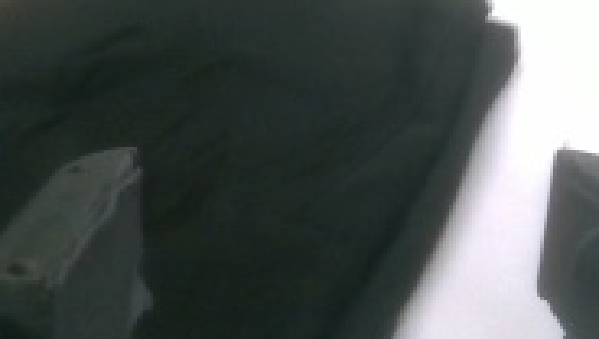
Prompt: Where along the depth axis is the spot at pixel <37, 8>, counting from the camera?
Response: 27.9 cm from the camera.

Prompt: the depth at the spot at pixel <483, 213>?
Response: Maybe 19.4 cm.

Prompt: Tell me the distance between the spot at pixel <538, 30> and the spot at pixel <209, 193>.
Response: Approximately 12.0 cm.

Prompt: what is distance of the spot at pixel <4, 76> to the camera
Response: Looks like 25.6 cm.

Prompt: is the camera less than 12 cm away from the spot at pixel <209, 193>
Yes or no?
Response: No.

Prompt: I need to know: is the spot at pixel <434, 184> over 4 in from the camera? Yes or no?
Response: Yes.

